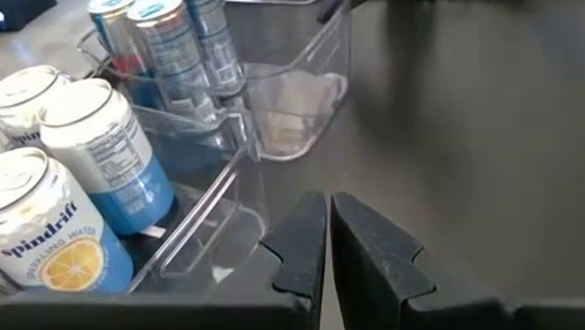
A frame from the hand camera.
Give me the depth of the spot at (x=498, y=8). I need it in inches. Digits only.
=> 21.2
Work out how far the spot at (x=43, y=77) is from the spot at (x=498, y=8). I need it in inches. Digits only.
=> 20.4
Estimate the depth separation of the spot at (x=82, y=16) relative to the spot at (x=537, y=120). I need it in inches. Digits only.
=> 102.0
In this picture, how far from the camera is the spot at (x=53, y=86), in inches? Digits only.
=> 13.4
